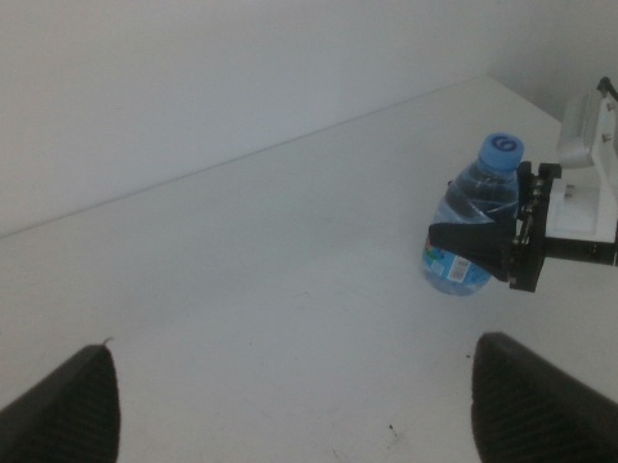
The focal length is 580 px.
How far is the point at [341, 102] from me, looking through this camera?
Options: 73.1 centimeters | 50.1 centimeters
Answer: 73.1 centimeters
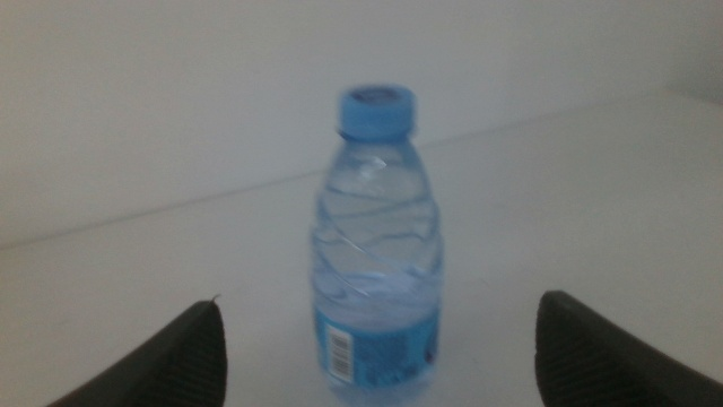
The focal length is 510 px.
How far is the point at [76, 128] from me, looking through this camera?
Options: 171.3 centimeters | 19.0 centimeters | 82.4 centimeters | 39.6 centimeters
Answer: 39.6 centimeters
